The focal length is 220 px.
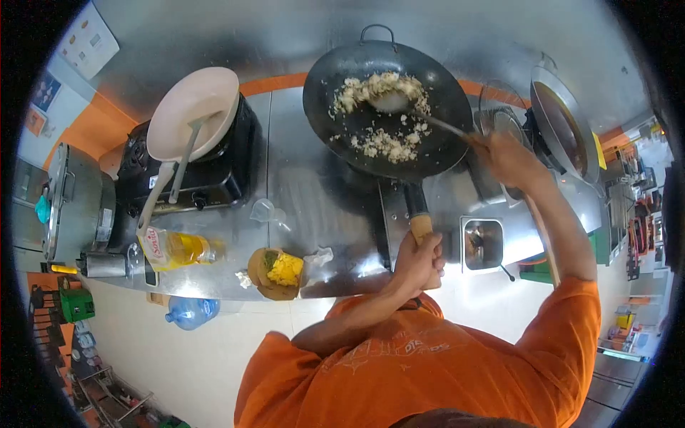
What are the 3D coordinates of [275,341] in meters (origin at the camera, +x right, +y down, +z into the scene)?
(-0.123, 0.217, 0.318)

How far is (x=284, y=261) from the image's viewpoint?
568 mm

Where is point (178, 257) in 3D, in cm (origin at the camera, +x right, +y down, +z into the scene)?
(-42.6, 10.5, 42.3)

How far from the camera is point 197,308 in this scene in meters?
1.03

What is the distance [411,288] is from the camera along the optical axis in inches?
11.95

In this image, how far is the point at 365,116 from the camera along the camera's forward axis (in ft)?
1.70

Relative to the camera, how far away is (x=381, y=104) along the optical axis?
521 millimetres

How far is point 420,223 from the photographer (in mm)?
354

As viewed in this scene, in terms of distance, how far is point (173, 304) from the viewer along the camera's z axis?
3.032ft

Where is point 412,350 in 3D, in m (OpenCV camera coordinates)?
(0.090, 0.187, 0.254)

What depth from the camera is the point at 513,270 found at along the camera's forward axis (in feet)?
4.64

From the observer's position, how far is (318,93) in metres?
0.44
